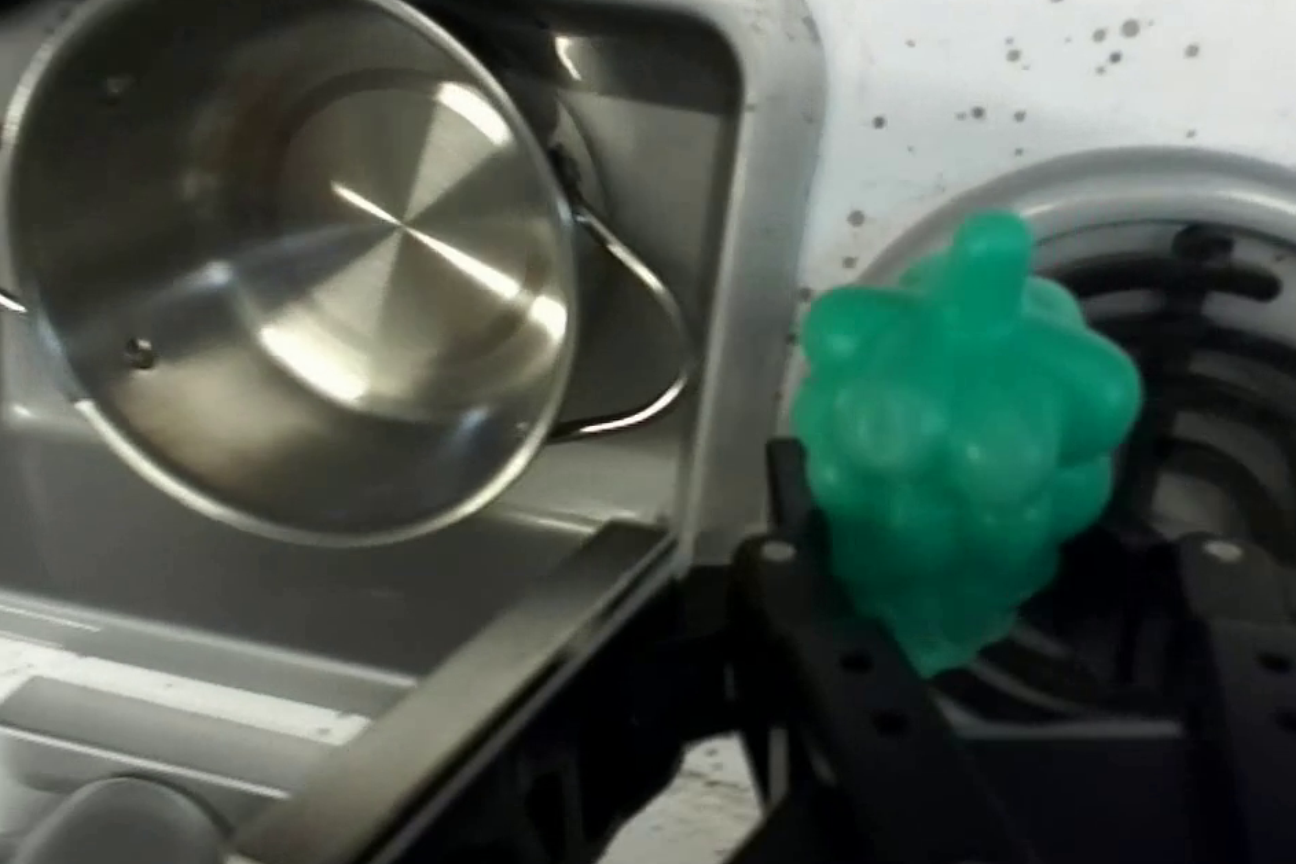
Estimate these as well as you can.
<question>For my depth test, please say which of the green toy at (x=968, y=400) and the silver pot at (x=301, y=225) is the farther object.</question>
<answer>silver pot</answer>
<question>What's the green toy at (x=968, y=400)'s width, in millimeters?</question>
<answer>43</answer>
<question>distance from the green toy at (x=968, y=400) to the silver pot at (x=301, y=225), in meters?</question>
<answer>0.216</answer>
